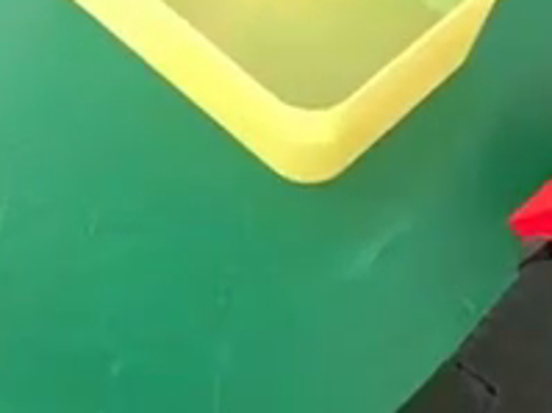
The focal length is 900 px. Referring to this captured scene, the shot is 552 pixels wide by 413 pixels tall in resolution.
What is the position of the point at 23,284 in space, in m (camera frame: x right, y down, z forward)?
(-0.087, 0.027, 0.359)

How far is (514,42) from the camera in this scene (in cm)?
40.3

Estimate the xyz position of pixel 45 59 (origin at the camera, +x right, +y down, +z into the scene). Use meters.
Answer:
(-0.093, -0.062, 0.405)

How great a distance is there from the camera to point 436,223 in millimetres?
360

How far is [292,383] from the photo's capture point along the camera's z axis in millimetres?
331

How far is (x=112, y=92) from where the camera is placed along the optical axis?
396 mm

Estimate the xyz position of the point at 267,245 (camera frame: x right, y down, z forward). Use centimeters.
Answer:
(-0.2, 1.5, 36.1)

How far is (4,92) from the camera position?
1.303ft

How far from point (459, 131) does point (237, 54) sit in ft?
0.330

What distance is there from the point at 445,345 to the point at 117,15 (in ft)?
0.610

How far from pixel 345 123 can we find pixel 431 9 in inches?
4.41

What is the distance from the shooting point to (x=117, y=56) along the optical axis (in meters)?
0.404

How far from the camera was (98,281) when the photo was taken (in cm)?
35.8

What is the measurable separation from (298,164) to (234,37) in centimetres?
7.9

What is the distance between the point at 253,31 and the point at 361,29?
47 millimetres

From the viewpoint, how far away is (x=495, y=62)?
1.304 feet

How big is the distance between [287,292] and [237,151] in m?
0.066

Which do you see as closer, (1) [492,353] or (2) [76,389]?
(1) [492,353]

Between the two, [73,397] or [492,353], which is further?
[73,397]

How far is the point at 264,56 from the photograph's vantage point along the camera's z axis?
0.396 meters
